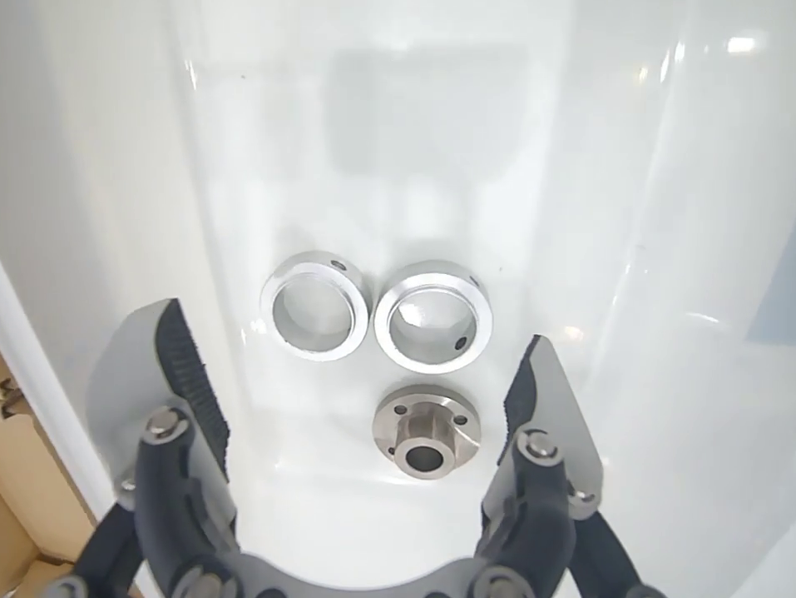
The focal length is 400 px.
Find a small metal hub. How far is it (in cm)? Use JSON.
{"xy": [423, 428], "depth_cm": 19.1}
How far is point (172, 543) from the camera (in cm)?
6.9
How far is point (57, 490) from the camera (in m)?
0.320
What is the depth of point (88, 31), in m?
0.145
